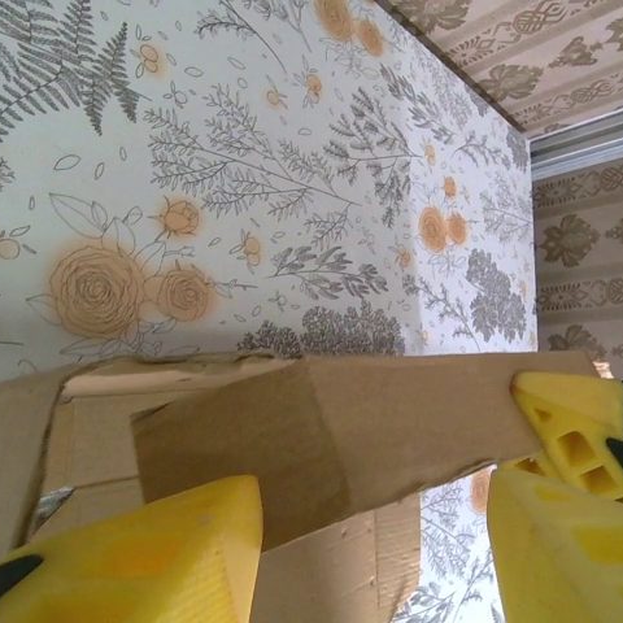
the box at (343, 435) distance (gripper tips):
1.9 cm
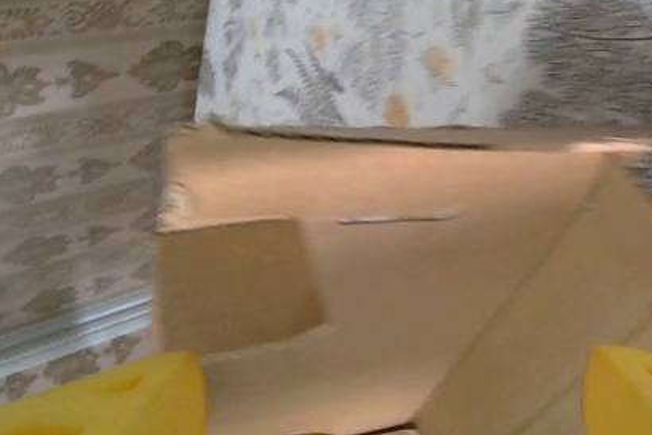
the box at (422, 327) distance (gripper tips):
15.5 cm
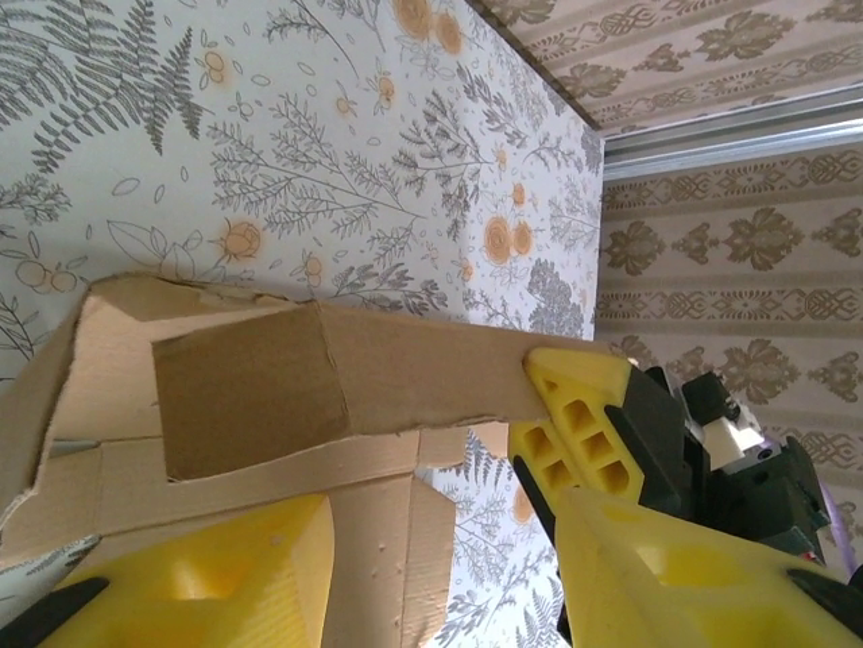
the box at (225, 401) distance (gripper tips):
5.5 cm
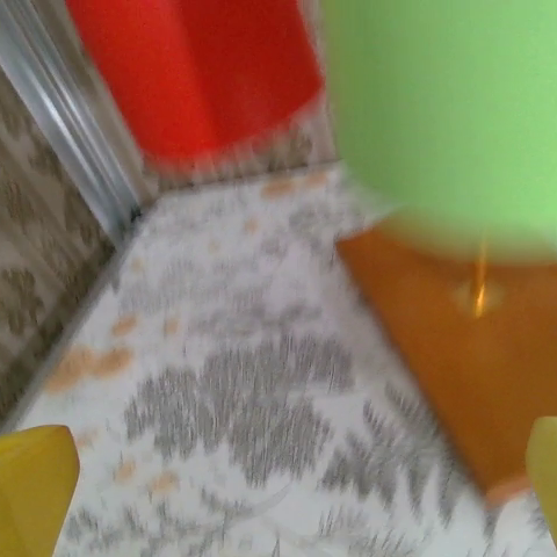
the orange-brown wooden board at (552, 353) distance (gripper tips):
19.1 cm
